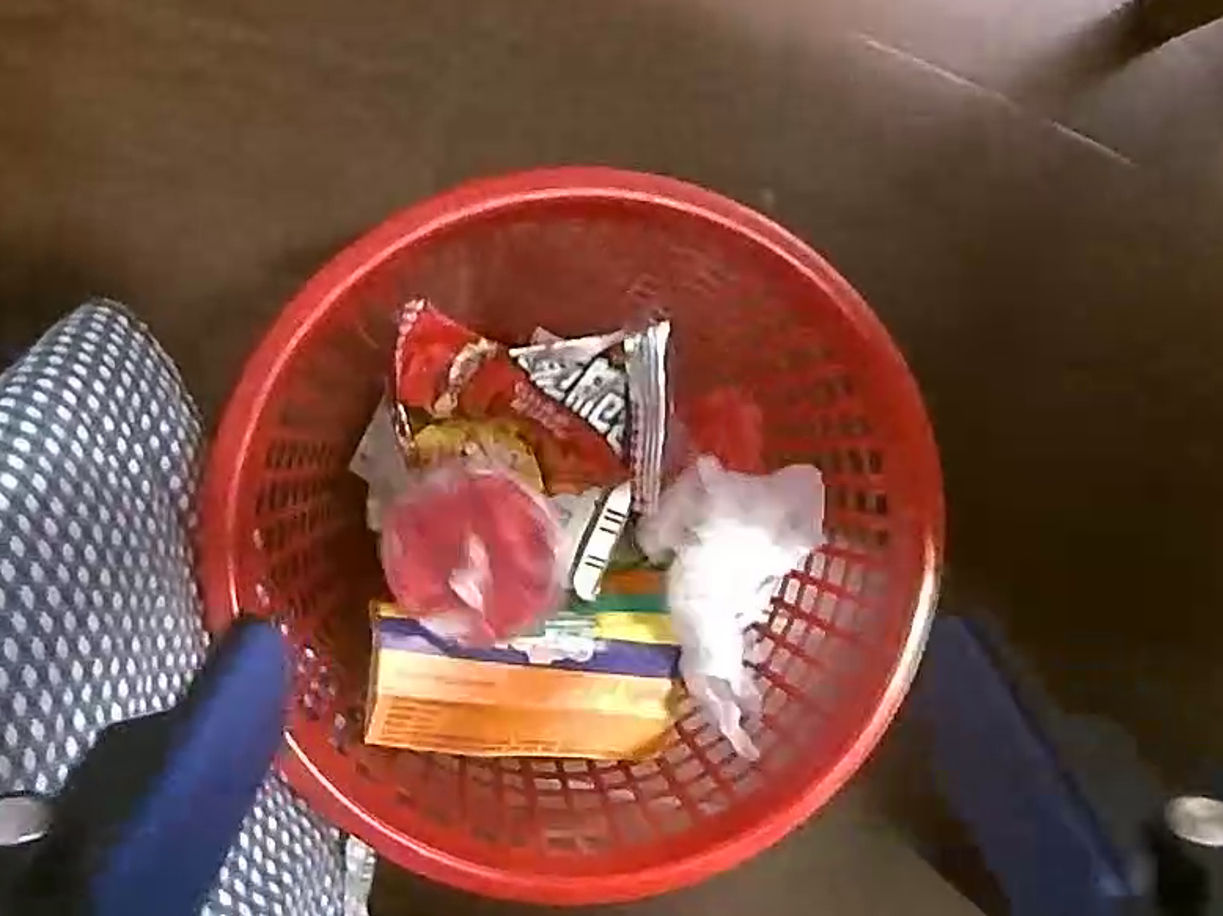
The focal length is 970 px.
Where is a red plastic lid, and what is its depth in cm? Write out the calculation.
Pixel: (472, 550)
Edges: (443, 463), (502, 641)
Apparent span = sqrt((502 - 443)^2 + (641 - 463)^2) = 188 px
True span ≈ 5.6 cm
Distance = focal length * true span / apparent span = 970 * 5.6 / 188 = 28.9 cm
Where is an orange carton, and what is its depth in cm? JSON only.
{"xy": [514, 699], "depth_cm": 29.2}
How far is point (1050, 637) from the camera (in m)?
0.50
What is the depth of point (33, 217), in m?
0.40
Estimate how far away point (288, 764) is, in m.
0.24
